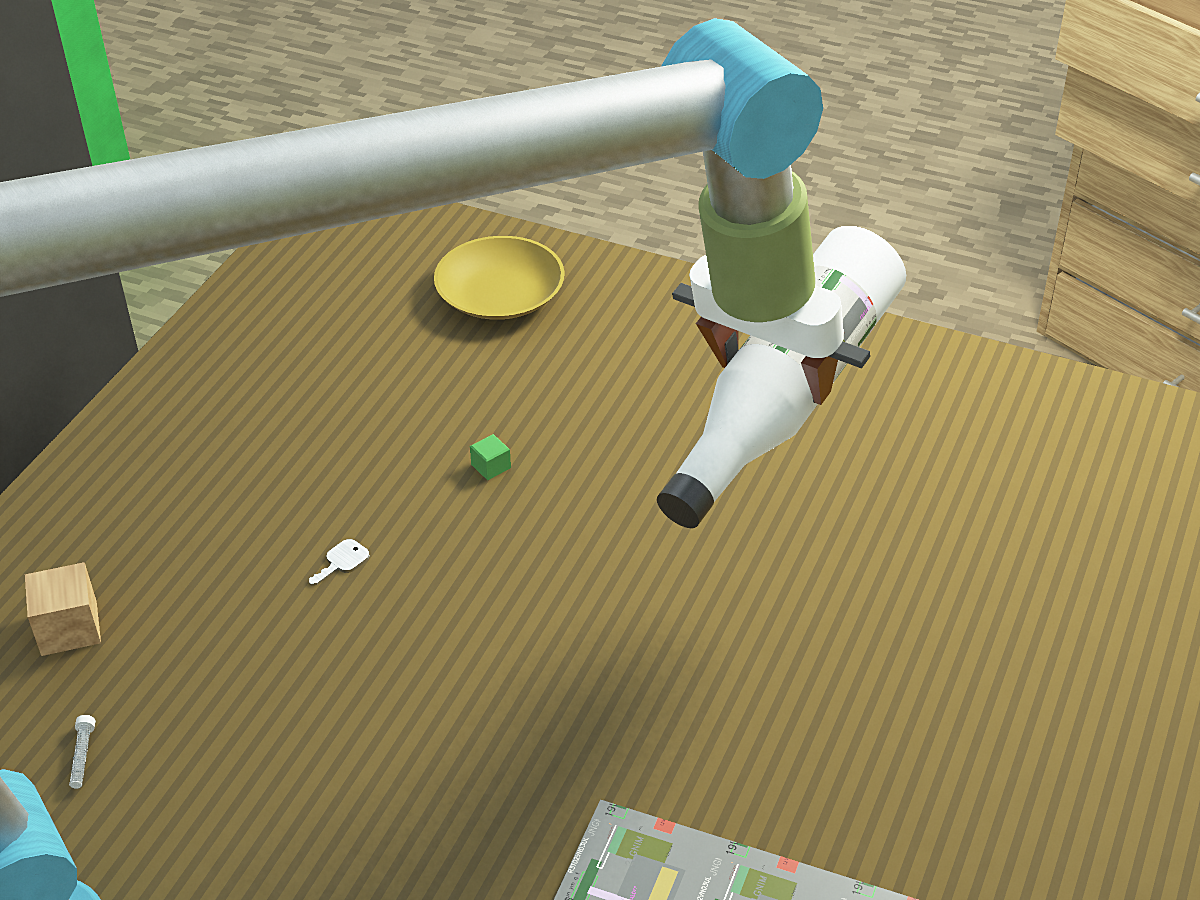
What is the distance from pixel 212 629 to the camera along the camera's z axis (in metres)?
1.244

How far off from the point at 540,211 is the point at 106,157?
71.4cm

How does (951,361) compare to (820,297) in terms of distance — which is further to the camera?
(951,361)

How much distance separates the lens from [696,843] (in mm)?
1099

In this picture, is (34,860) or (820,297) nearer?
(34,860)

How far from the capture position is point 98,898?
105.2 centimetres

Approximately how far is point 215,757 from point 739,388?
41.8 cm

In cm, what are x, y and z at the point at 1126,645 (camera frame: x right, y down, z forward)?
(36.1, 13.4, 122.4)

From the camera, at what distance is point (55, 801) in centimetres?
114.0

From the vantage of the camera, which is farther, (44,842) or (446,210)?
(446,210)

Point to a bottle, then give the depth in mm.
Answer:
(776, 377), 1087 mm

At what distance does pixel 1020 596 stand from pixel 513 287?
509 mm

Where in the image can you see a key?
(342, 560)

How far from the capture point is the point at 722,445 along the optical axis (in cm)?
107.6

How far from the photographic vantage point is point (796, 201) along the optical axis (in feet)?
3.259

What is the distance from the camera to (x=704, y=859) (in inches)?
42.94

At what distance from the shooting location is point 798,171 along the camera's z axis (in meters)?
3.098

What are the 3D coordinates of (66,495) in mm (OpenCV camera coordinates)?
(-401, 34, 1342)

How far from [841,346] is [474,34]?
2.527 metres
